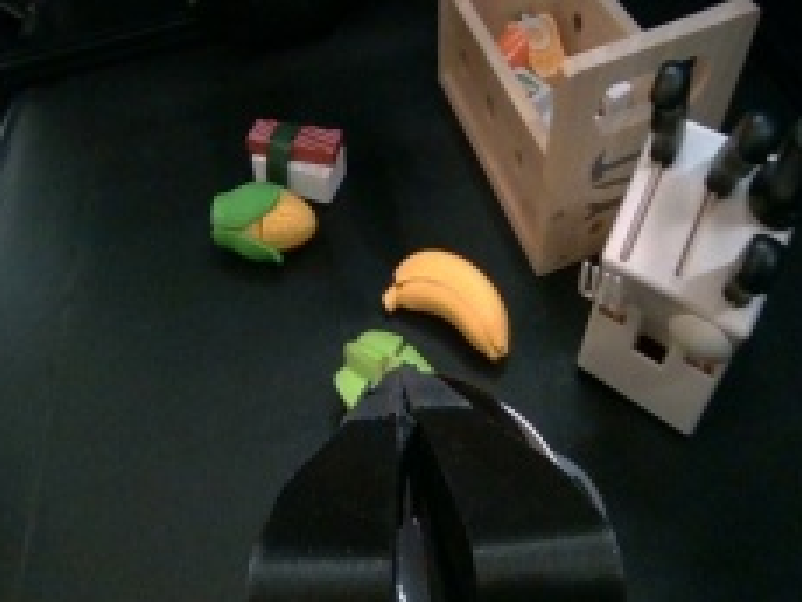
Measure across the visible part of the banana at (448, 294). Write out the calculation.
Real span ~ 8.1 cm
Edges: (398, 270), (508, 323)
Span in the image = sqrt((508 - 398)**2 + (323 - 270)**2) = 122 px
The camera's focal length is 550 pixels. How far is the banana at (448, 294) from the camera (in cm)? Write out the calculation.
Depth = focal length * real span / span in the image = 550 * 8.1 / 122 = 36.5 cm
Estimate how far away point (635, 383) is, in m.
0.329
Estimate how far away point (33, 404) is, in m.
0.369
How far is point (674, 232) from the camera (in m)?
0.285
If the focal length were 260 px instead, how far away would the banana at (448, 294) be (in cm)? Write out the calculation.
Depth = focal length * real span / span in the image = 260 * 8.1 / 122 = 17.3 cm
